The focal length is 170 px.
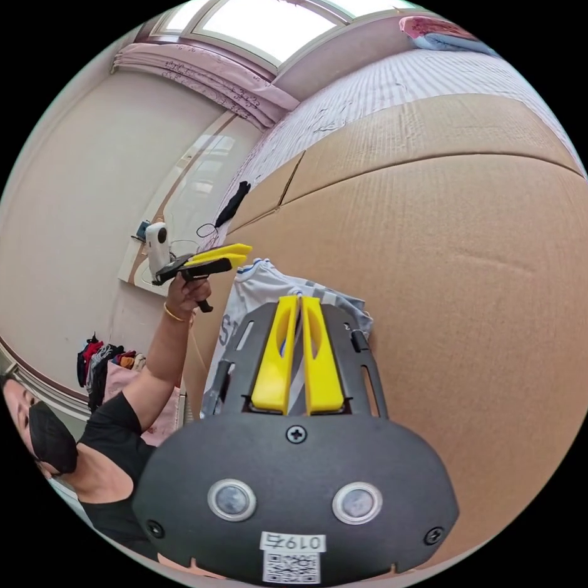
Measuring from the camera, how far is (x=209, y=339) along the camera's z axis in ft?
2.578

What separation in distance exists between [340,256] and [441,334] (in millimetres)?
233

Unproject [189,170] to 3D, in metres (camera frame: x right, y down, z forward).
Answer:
(-1.439, -1.706, 1.812)

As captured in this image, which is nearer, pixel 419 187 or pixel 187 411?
pixel 419 187

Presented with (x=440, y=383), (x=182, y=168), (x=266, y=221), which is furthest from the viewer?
(x=182, y=168)

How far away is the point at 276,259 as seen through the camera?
52.9cm

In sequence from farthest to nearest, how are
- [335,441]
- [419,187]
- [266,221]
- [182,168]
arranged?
[182,168], [266,221], [419,187], [335,441]

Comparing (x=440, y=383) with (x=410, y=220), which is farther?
(x=410, y=220)

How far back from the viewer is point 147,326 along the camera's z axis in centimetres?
174.8

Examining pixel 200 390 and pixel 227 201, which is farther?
pixel 227 201

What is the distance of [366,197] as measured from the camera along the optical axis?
0.339 metres

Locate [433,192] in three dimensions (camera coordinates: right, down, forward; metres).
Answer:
(0.248, -0.184, 0.224)

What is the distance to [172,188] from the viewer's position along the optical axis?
1.727 meters

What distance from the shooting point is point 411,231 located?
0.242m

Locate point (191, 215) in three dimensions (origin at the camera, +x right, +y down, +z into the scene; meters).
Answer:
(-1.282, -0.985, 1.852)

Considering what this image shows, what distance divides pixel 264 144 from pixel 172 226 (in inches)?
65.03

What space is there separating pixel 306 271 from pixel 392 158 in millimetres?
359

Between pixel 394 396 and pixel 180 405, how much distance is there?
206.6 centimetres

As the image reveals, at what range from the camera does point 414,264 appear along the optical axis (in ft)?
0.743

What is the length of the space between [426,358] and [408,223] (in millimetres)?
218

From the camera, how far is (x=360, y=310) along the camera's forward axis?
25.3cm

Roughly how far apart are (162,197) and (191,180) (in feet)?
1.442

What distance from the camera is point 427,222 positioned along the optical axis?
224 mm
